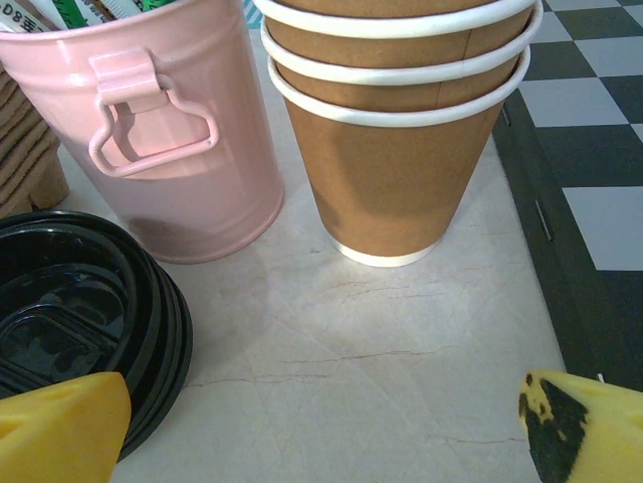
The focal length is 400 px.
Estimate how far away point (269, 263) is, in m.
0.198
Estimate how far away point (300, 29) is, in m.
0.103
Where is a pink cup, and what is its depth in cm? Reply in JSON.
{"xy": [151, 96], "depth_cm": 13.0}
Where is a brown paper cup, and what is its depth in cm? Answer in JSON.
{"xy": [449, 47], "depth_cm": 10.0}
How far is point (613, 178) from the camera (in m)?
0.157
